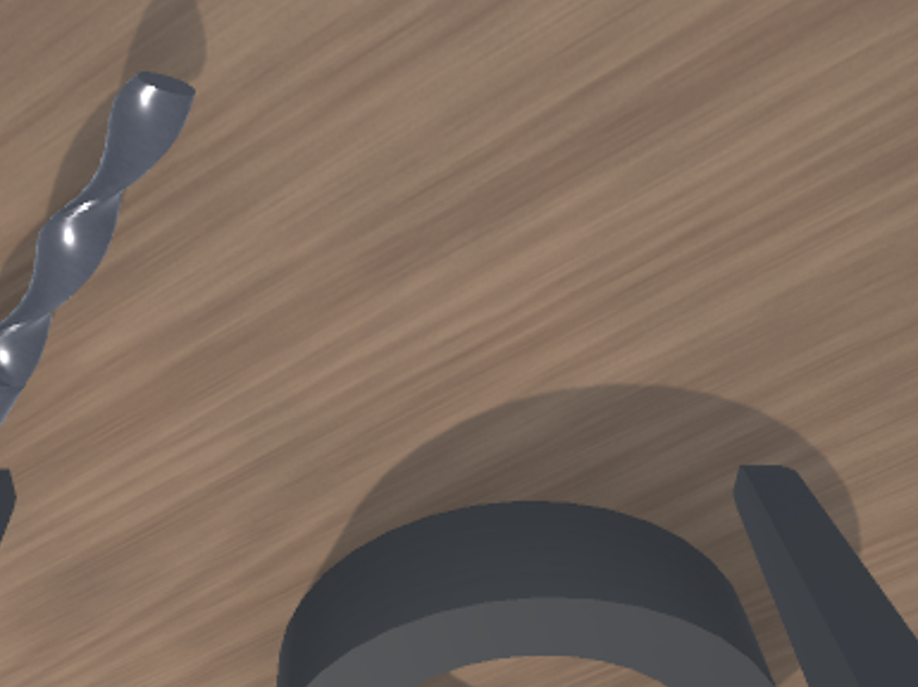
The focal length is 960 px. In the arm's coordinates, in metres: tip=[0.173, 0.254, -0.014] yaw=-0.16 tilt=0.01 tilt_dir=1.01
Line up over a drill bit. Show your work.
Drill bit: pixel (27, 330)
Going straight down, the gripper lands at: (373, 295)
Error right in the picture ~ -0.059 m
Error up in the picture ~ 0.000 m
Picture right, in the arm's axes = (cos(yaw), sin(yaw)) = (cos(-0.16), sin(-0.16)) = (0.987, -0.159)
Picture up, in the arm's axes = (-sin(yaw), cos(yaw)) = (0.159, 0.987)
Move = error right * picture right + error up * picture up = -0.059 * (0.987, -0.159) + 0.000 * (0.159, 0.987) = (-0.058, 0.009) m
New position = tip + move = (0.173, 0.254) + (-0.058, 0.009) = (0.115, 0.263) m
Distance to move = sqrt((-0.058)**2 + 0.009**2) = 0.059 m
Lined up to begin with (within 0.02 m)? 0.059 >= 0.02, so no
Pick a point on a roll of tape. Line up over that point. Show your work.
Roll of tape: pixel (513, 607)
Going straight down, the gripper lands at: (373, 295)
Error right in the picture ~ 0.026 m
Error up in the picture ~ -0.053 m
Picture right, in the arm's axes = (cos(yaw), sin(yaw)) = (cos(-0.16), sin(-0.16)) = (0.987, -0.159)
Picture up, in the arm's axes = (-sin(yaw), cos(yaw)) = (0.159, 0.987)
Move = error right * picture right + error up * picture up = 0.026 * (0.987, -0.159) + (-0.053) * (0.159, 0.987) = (0.017, -0.056) m
New position = tip + move = (0.173, 0.254) + (0.017, -0.056) = (0.190, 0.198) m
Distance to move = sqrt(0.017**2 + (-0.056)**2) = 0.059 m
Lined up to begin with (within 0.02 m)? 0.059 >= 0.02, so no
